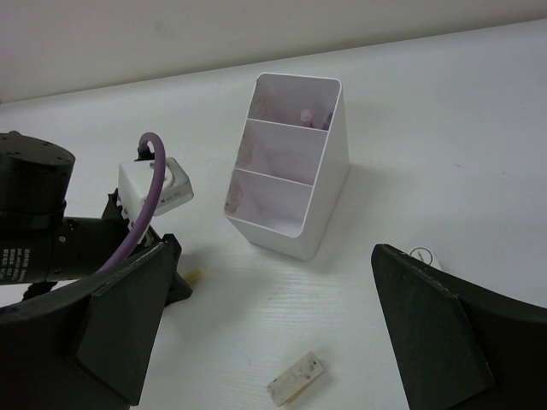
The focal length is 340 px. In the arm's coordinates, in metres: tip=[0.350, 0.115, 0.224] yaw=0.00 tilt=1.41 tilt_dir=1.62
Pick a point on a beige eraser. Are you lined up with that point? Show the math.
Beige eraser: pixel (295, 378)
Going straight down, the gripper lands at: (333, 338)
Offset right in the image ≈ -0.035 m
Offset up in the image ≈ -0.038 m
Image right, in the arm's axes = (cos(yaw), sin(yaw)) = (cos(0.00), sin(0.00)) = (1.000, 0.000)
Image up, in the arm's axes = (-sin(yaw), cos(yaw)) = (0.000, 1.000)
Move = offset right · image right + offset up · image up = -0.035 · (1.000, 0.000) + (-0.038) · (0.000, 1.000) = (-0.035, -0.038) m
Goal = tip + move = (0.350, 0.115) + (-0.035, -0.038) = (0.315, 0.077) m
Distance to move = √((-0.035)² + (-0.038)²) = 0.052 m
Lined up (within 0.02 m)? 0.052 ≥ 0.02, so no
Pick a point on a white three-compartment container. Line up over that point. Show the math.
White three-compartment container: pixel (332, 175)
Going straight down, the gripper lands at: (333, 338)
Offset right in the image ≈ 0.019 m
Offset up in the image ≈ 0.154 m
Image right, in the arm's axes = (cos(yaw), sin(yaw)) = (cos(0.00), sin(0.00)) = (1.000, 0.000)
Image up, in the arm's axes = (-sin(yaw), cos(yaw)) = (0.000, 1.000)
Move = offset right · image right + offset up · image up = 0.019 · (1.000, 0.000) + 0.154 · (0.000, 1.000) = (0.019, 0.154) m
Goal = tip + move = (0.350, 0.115) + (0.019, 0.154) = (0.369, 0.269) m
Distance to move = √(0.019² + 0.154²) = 0.155 m
Lined up before moving (within 0.02 m)? 0.155 ≥ 0.02, so no
